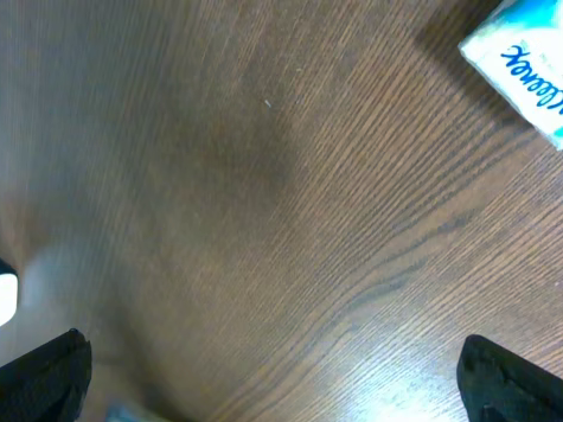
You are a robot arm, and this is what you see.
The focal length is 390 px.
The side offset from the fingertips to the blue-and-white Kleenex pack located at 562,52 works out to 3.6 in right.
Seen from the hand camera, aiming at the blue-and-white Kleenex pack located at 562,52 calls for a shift up.
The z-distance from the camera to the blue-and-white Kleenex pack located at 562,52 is 4.8 in.
